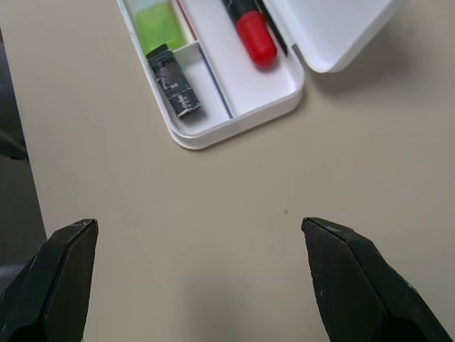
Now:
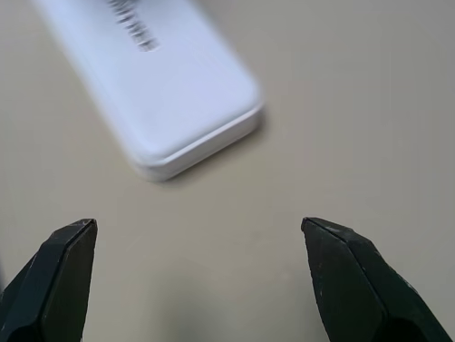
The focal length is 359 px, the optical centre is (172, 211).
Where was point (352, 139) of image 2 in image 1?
[393, 123]
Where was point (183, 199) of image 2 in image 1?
[216, 172]
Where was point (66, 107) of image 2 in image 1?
[116, 79]
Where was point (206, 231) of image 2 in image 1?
[234, 204]
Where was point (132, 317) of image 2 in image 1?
[160, 275]
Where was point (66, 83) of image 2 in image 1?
[118, 56]
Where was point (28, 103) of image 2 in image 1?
[83, 75]
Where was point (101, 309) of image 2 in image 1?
[134, 266]
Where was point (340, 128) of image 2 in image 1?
[382, 112]
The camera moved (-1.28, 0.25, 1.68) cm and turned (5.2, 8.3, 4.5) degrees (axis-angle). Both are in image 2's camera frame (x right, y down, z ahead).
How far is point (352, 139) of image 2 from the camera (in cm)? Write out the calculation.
In image 1: (393, 123)
Lens distortion: small
Corrected for the turn = (393, 123) rotated by (-5.2, -8.3, -4.5) degrees = (318, 148)
Parallax in x = 318 - 352 = -34 px
Pixels from centre = 318 - 172 = 146 px
Depth = (focal length * move right - pixels from centre * move ahead) / parallax = (359 * (-1.28) - 146 * 1.68) / (-34) = (-459.52 - 245.28) / (-34) = -704.8 / (-34) = 20.7 cm
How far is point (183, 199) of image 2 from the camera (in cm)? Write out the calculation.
In image 1: (216, 172)
Lens distortion: small
Corrected for the turn = (216, 172) rotated by (-5.2, -8.3, -4.5) degrees = (162, 204)
Parallax in x = 162 - 183 = -21 px
Pixels from centre = 162 - 172 = -10 px
Depth = (focal length * move right - pixels from centre * move ahead) / parallax = (359 * (-1.28) - (-10) * 1.68) / (-21) = (-459.52 - (-16.8)) / (-21) = -442.72 / (-21) = 21.1 cm
